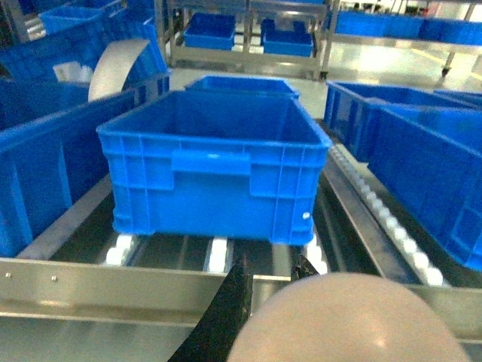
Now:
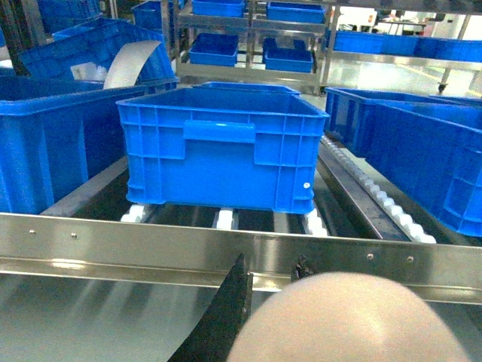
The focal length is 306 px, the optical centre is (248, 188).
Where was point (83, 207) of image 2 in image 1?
[65, 242]
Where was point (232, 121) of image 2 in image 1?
[225, 151]
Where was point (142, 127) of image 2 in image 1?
[127, 157]
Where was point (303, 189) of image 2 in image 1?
[302, 220]
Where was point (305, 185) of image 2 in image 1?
[304, 216]
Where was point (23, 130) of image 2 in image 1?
out of view
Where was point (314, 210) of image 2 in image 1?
[313, 237]
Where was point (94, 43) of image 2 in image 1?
[77, 41]
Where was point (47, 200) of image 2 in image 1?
[23, 236]
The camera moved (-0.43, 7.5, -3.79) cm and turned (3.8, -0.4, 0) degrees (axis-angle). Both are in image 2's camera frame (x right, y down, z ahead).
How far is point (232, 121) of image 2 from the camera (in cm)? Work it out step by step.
In image 1: (225, 151)
Lens distortion: small
Without the rotation = (225, 151) rotated by (-3.8, 0.4, 0) degrees = (227, 171)
Disparity in y = 171 - 121 = 50 px
Pixels from centre = 171 - 188 = -17 px
Depth = (focal length × move down - pixels from centre × move ahead) / disparity = (306 × 7.5 - (-17) × (-3.79)) / 50 = (2295 - 64.43) / 50 = 2230.57 / 50 = 44.6 cm
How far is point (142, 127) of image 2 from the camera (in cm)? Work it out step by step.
In image 1: (127, 157)
Lens distortion: small
Without the rotation = (127, 157) rotated by (-3.8, 0.4, 0) degrees = (130, 177)
Disparity in y = 177 - 127 = 50 px
Pixels from centre = 177 - 188 = -11 px
Depth = (focal length × move down - pixels from centre × move ahead) / disparity = (306 × 7.5 - (-11) × (-3.79)) / 50 = (2295 - 41.69) / 50 = 2253.31 / 50 = 45.1 cm
